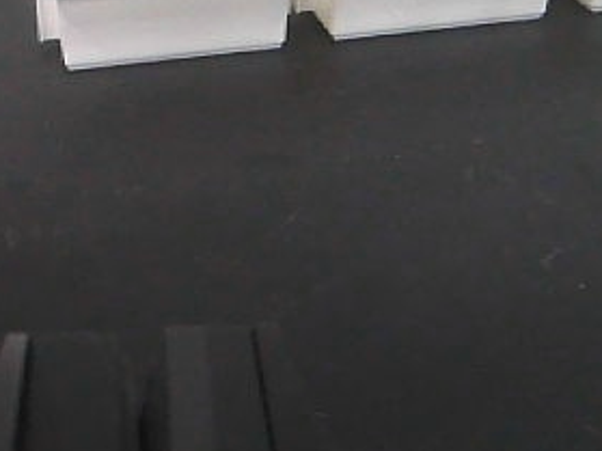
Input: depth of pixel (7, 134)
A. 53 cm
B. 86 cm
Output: A. 53 cm
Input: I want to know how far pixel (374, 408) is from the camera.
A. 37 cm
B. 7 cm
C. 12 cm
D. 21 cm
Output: A. 37 cm
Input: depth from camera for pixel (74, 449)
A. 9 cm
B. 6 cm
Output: A. 9 cm
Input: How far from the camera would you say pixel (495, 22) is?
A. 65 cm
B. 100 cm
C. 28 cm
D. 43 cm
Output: A. 65 cm
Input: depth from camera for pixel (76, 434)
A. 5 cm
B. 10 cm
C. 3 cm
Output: B. 10 cm
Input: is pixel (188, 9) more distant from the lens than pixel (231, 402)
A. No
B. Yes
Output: B. Yes
